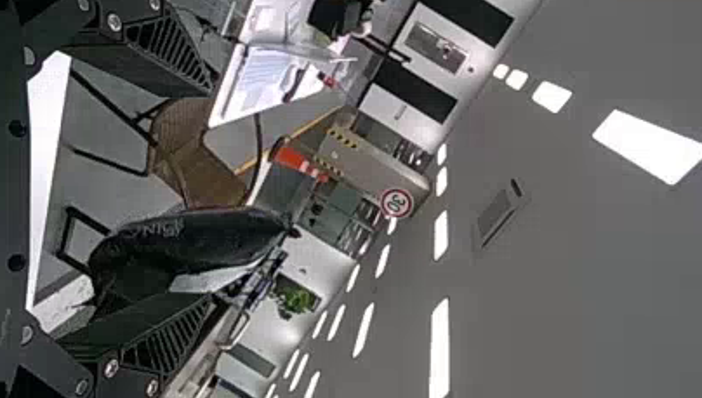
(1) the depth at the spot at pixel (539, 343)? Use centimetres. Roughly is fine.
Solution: Close to 251 centimetres.
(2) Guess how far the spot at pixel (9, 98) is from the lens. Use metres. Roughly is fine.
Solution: Roughly 0.09 metres from the viewpoint.
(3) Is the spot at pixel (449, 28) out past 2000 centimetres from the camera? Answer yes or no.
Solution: no
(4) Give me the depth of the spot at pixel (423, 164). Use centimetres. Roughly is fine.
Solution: Its depth is about 953 centimetres.
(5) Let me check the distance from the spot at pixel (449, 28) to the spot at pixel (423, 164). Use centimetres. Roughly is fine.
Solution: I get 319 centimetres.
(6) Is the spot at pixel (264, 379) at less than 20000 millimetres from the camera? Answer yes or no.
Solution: yes
